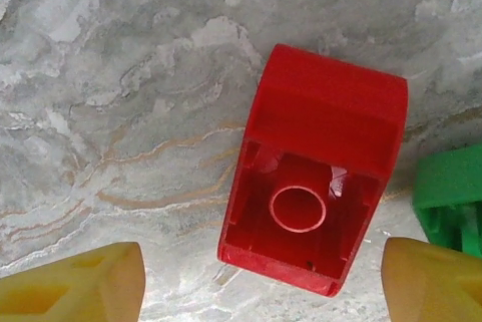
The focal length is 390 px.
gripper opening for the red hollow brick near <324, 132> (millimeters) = 32
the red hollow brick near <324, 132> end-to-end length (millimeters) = 58
